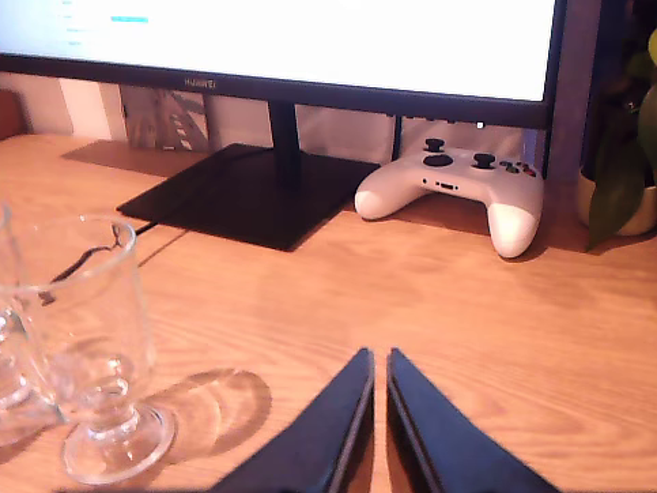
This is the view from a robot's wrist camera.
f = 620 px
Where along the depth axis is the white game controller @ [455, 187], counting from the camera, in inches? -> 19.0 in.
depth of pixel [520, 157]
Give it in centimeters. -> 57.9 cm from the camera.
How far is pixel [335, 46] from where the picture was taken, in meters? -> I'd say 0.425 m.
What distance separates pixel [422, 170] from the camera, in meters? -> Pixel [422, 170] sits about 0.497 m away.
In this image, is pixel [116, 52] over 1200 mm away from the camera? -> no
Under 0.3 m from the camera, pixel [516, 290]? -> no
